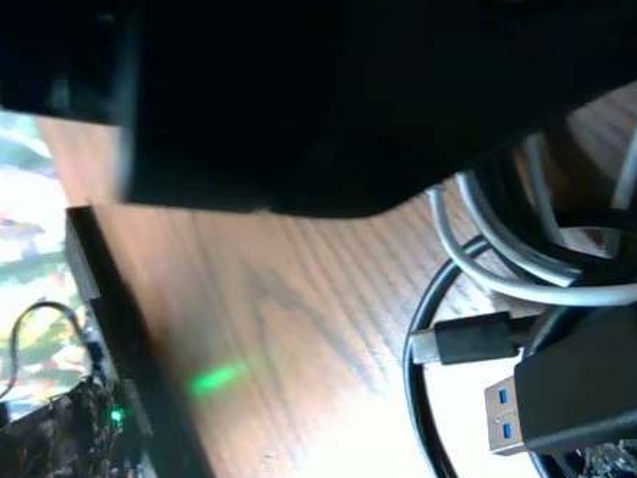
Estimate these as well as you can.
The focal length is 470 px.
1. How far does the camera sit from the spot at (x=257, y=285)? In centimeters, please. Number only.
21.7
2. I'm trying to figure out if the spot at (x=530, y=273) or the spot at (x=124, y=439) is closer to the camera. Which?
spot at (x=530, y=273)
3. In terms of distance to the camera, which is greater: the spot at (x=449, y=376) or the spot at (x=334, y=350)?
spot at (x=334, y=350)
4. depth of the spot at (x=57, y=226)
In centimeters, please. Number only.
91.7
